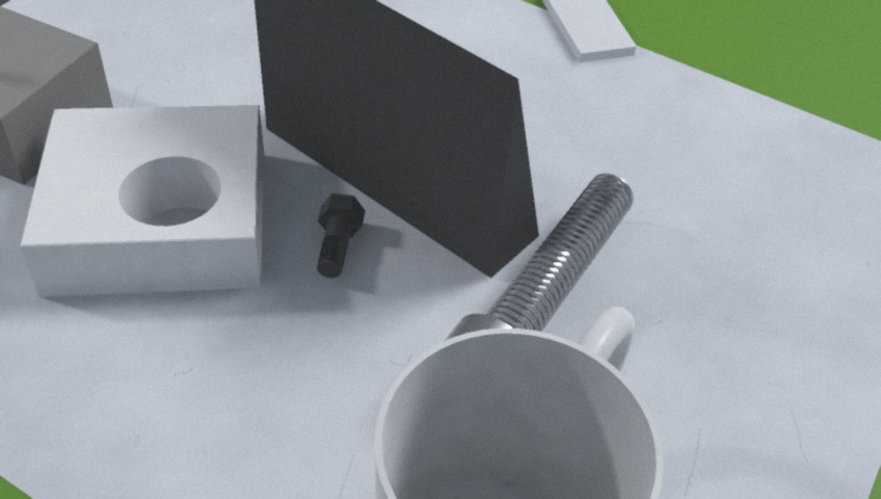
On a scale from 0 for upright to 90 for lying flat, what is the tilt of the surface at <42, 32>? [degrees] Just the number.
90
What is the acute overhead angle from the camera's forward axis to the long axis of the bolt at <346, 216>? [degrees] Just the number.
2
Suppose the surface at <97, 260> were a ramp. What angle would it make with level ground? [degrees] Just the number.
90
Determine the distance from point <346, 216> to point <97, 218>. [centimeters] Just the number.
9.3
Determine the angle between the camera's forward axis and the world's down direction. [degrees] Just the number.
43
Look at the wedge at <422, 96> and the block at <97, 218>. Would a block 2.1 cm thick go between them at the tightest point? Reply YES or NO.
NO
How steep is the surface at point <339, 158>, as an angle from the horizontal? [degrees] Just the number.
90
